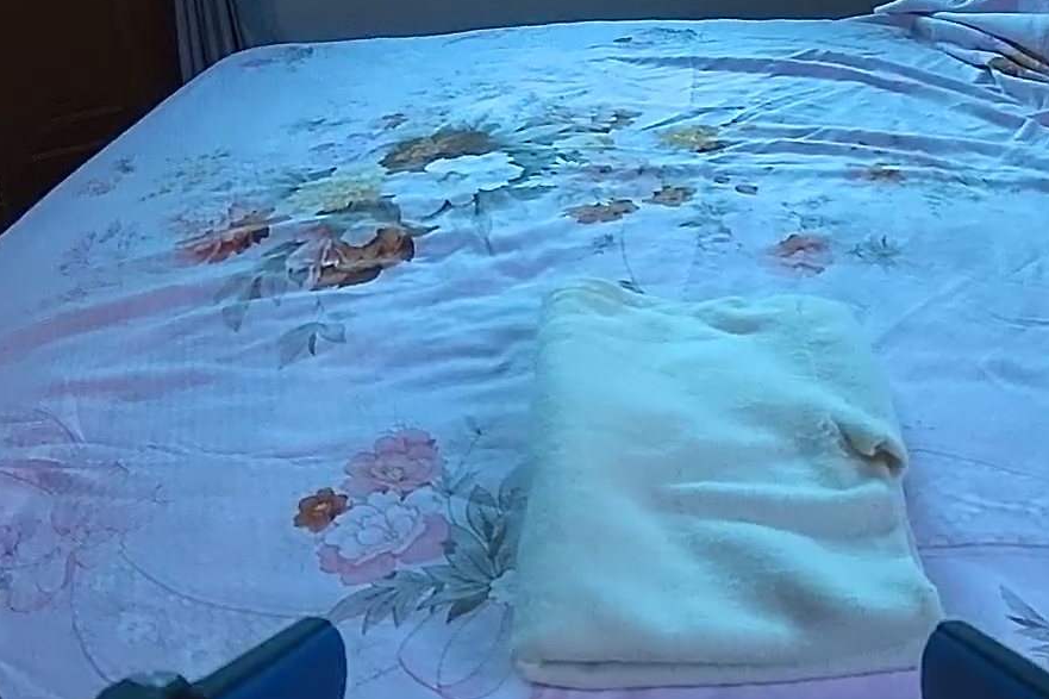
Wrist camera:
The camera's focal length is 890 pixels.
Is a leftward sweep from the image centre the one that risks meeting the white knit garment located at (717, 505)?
no
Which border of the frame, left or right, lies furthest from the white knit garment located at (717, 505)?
left
